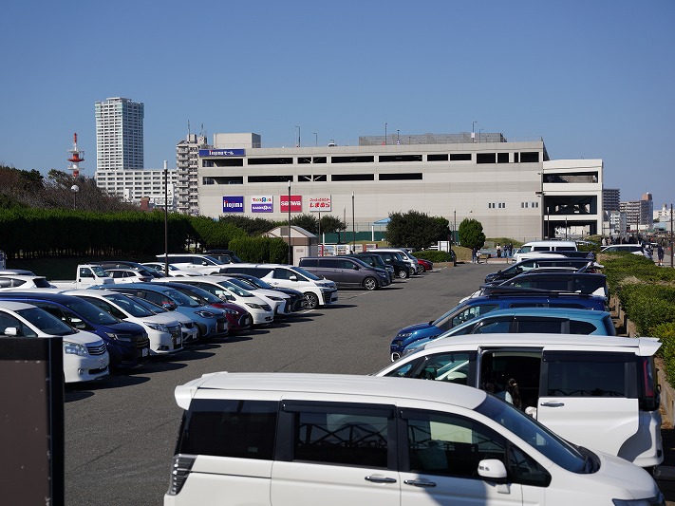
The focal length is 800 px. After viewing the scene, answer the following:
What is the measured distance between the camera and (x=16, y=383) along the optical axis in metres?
4.11

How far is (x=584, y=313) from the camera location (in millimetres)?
11679

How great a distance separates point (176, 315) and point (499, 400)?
1321 cm

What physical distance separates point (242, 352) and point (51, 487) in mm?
14636

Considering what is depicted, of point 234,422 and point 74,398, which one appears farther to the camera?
point 74,398

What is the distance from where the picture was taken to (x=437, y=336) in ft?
46.3

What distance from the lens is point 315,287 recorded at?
29997mm

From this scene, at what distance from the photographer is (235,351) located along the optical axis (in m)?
18.8

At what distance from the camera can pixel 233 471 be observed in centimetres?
603

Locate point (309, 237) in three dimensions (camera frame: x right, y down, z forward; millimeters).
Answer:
(-1944, -1035, 54586)

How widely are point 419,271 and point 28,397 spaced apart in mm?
51596

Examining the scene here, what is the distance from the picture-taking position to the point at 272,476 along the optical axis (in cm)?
596

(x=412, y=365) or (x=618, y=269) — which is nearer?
(x=412, y=365)

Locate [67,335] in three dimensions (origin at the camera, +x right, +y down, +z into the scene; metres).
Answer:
(-4.93, 1.51, 14.60)

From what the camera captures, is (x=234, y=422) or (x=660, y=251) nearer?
(x=234, y=422)

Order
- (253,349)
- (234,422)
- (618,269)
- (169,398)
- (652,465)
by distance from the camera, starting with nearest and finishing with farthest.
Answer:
(234,422) < (652,465) < (169,398) < (253,349) < (618,269)

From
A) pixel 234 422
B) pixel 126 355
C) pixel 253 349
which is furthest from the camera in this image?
pixel 253 349

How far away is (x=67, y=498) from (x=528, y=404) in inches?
197

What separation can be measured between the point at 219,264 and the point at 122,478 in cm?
3203

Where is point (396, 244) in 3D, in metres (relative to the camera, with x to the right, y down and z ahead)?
(5.64, -0.82, 76.65)

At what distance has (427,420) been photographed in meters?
5.93

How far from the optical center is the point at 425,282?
4471 centimetres

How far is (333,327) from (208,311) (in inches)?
165
